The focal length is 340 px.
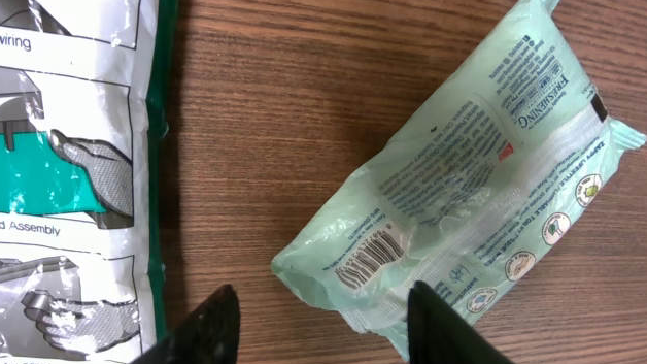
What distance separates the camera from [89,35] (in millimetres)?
83

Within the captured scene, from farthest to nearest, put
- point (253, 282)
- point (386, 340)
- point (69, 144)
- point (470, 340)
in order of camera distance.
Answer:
point (386, 340) → point (253, 282) → point (69, 144) → point (470, 340)

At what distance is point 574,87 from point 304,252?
10.3cm

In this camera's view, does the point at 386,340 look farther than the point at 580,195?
Yes

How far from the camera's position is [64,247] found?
0.093m

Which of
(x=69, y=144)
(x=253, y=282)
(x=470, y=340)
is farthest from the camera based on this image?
(x=253, y=282)

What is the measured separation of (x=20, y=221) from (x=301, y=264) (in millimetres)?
79

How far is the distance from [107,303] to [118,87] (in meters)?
0.064

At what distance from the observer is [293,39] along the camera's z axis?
0.107m

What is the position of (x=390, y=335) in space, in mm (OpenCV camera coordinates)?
(27, 62, 134)

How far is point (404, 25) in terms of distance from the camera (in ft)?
0.374

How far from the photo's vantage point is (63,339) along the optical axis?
102 millimetres

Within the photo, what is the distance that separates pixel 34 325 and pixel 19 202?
39 mm

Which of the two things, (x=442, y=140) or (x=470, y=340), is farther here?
(x=442, y=140)

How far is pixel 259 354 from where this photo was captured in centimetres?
13.8

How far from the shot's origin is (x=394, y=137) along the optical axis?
113 millimetres

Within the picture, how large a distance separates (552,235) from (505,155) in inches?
1.61

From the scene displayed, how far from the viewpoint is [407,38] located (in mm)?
115

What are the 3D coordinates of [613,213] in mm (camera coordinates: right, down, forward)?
(146, 16, 166)

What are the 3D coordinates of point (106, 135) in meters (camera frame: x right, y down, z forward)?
(-0.058, -0.012, 0.089)

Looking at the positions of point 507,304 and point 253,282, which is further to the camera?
point 507,304

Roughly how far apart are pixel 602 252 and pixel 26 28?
0.248 meters

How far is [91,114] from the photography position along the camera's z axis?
8.7cm
